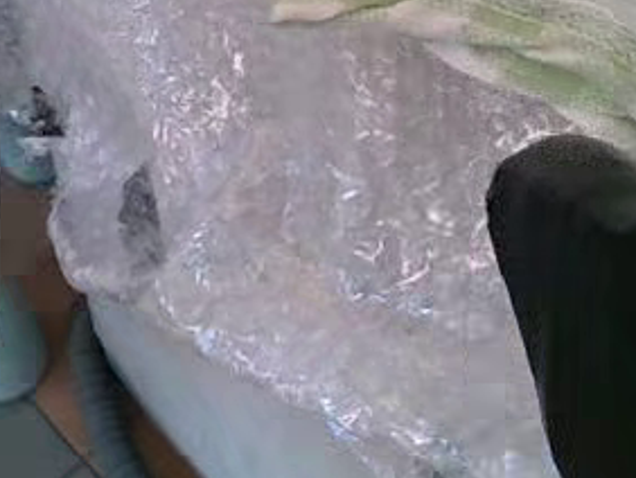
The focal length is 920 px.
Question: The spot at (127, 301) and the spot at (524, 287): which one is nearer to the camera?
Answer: Closer: the spot at (524, 287)

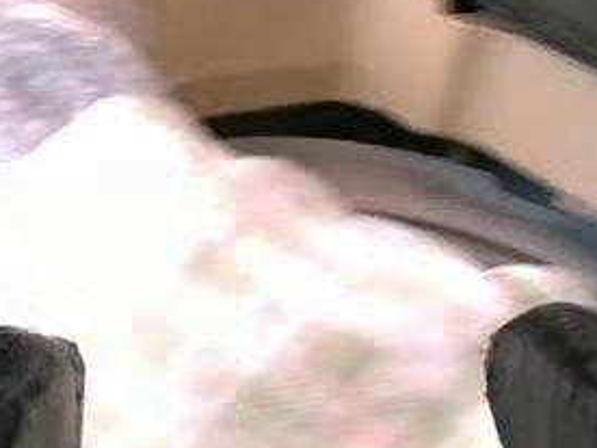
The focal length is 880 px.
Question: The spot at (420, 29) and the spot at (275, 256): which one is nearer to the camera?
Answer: Closer: the spot at (275, 256)

